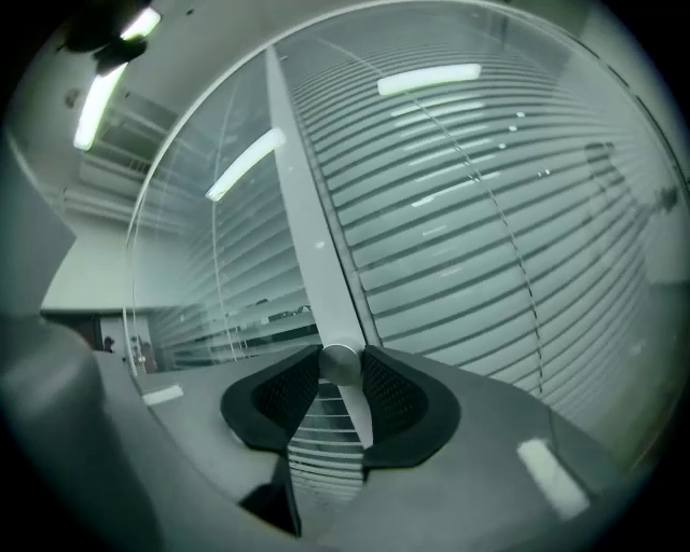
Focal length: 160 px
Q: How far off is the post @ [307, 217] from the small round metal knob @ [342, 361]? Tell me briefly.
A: Close to 11.8 cm.
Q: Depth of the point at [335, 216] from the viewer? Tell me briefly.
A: 14.4 cm or so.
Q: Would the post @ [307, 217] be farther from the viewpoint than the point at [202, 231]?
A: no
